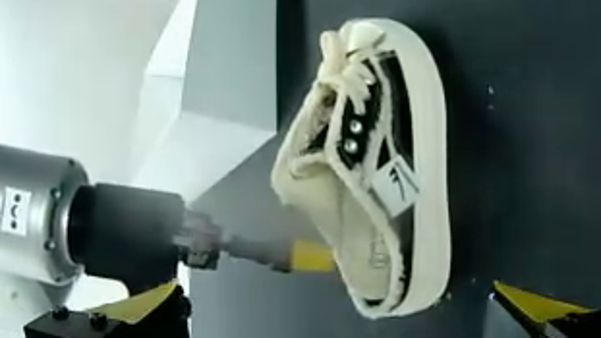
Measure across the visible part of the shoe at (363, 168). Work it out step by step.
Physical size ≈ 13.7 cm
Opposite edges: (273, 172), (445, 166)
Apparent size = √((445 - 273)² + (172 - 166)²) = 172 px
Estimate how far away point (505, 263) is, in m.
0.26
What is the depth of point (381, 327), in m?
0.34
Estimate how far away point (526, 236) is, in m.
0.25
